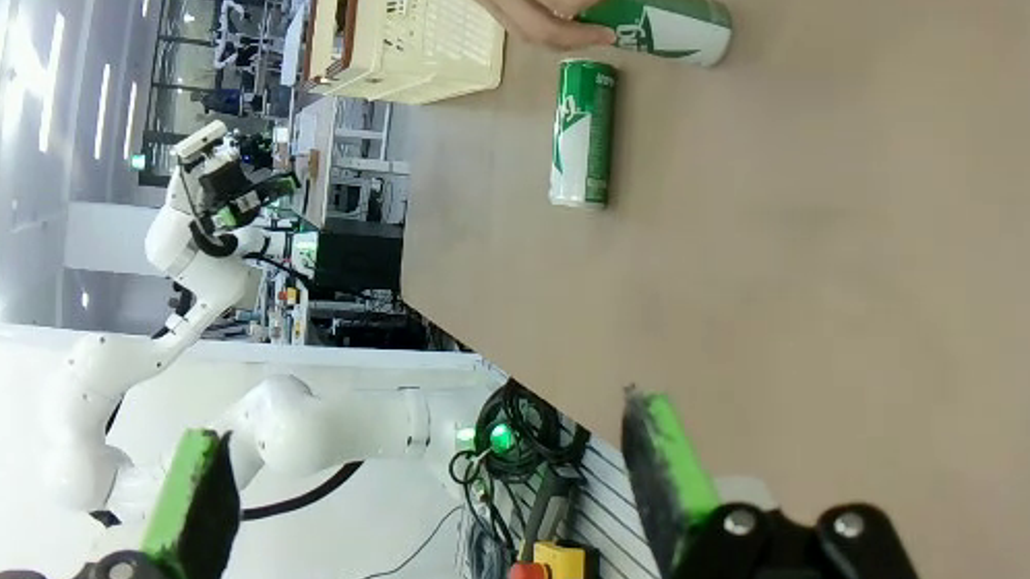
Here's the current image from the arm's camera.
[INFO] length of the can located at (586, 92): 134 mm
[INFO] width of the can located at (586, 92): 52 mm
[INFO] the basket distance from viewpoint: 882 mm
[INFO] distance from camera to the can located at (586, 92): 655 mm
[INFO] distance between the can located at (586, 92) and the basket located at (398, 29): 313 mm
